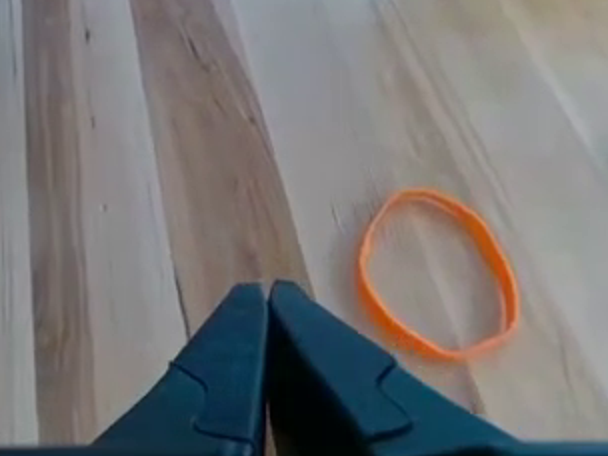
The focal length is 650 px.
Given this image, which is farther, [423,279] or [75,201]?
[423,279]

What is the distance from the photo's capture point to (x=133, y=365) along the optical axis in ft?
0.606

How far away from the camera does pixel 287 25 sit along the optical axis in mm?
277

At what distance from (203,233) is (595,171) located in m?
0.164

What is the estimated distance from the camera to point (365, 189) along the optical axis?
24.2cm

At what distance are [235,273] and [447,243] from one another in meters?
0.078

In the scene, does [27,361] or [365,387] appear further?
[27,361]

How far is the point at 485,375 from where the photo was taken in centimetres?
21.6

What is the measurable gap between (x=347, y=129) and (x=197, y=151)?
0.061 m

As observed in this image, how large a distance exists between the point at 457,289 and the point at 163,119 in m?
0.119

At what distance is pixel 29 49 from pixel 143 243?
0.311 ft

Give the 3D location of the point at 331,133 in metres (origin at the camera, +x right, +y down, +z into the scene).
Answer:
(0.009, -0.036, 0.251)

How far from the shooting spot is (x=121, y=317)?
0.191 meters

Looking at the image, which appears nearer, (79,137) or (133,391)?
(133,391)

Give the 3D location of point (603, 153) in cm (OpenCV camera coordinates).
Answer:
(12.1, -3.1, 28.5)

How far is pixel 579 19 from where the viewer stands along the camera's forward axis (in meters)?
0.332

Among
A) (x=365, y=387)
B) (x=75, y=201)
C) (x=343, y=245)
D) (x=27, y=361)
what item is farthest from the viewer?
(x=343, y=245)

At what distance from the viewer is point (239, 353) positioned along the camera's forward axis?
77 mm

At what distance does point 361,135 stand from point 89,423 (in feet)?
0.477

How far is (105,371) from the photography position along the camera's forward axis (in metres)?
0.181

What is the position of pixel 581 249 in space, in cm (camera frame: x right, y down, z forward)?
(10.0, 0.7, 25.4)

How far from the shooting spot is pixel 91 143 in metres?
0.219

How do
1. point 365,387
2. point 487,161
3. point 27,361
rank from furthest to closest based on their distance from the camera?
point 487,161
point 27,361
point 365,387
